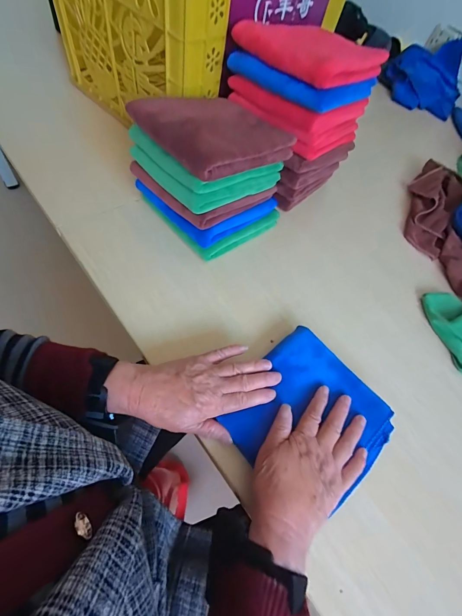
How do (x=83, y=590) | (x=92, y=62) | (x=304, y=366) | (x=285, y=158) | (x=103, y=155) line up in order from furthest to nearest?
(x=103, y=155) > (x=92, y=62) > (x=285, y=158) > (x=304, y=366) > (x=83, y=590)

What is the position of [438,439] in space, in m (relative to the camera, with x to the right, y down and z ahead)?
(0.283, 0.179, 0.413)

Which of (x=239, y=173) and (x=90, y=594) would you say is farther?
(x=239, y=173)

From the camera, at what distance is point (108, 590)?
155 millimetres

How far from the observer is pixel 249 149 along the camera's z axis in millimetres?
389

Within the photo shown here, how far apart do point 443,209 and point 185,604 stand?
797 mm

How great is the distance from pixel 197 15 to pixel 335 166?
33.4 cm

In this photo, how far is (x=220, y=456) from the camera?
345mm

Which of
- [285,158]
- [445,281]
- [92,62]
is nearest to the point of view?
[285,158]

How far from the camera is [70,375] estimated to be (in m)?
0.310

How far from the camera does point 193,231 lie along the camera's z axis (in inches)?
17.83

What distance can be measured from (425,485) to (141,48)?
78.2cm

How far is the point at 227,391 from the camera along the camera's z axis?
0.344 m

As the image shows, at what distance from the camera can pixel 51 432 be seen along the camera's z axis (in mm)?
197

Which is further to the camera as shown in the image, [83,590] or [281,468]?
[281,468]

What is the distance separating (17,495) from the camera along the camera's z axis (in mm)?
155

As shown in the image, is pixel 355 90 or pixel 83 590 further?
pixel 355 90

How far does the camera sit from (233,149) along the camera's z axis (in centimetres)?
38.9

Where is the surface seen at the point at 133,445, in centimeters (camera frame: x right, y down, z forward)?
(-15.4, 21.8, 48.0)

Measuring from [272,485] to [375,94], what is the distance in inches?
46.63

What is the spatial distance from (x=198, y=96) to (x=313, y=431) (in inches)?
21.47

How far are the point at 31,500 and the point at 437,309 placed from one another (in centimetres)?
56.8

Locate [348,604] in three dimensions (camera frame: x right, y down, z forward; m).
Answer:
(0.114, 0.289, 0.296)
